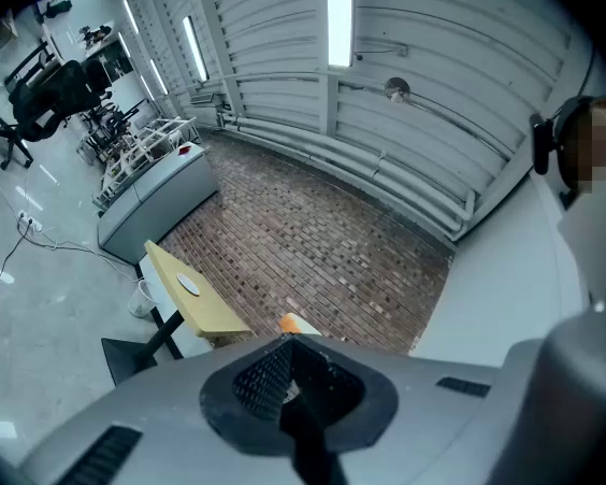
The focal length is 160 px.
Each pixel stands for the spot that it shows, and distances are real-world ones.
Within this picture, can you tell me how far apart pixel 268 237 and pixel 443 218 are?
68.38 inches

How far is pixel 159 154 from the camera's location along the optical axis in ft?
6.971

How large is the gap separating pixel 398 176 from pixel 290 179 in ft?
4.158

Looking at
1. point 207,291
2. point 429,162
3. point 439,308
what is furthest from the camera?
point 429,162

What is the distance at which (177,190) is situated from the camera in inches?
60.21

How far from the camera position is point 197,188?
67.91 inches

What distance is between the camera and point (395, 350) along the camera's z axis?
3.440ft

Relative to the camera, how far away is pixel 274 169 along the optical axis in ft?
7.173

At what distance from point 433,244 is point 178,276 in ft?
7.231

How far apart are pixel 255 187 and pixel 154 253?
1.579m

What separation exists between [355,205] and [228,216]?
1.467m

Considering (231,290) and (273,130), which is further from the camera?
(273,130)

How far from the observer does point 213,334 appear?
0.572 metres

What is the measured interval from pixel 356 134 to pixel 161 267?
231.2 centimetres

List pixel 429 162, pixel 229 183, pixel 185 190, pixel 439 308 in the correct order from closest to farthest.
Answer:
1. pixel 439 308
2. pixel 429 162
3. pixel 185 190
4. pixel 229 183

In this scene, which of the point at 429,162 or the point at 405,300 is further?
the point at 429,162

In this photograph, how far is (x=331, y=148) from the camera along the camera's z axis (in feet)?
6.154

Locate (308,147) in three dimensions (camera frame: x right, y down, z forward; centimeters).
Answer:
(8.6, -121.9, 193.9)

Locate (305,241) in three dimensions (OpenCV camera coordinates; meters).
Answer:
(0.026, -0.011, 1.569)

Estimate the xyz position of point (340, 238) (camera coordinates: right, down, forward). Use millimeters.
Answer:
(362, -43, 1569)

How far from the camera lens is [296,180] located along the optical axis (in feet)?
6.671

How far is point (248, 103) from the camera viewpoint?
8.070ft

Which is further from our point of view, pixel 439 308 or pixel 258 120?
pixel 258 120
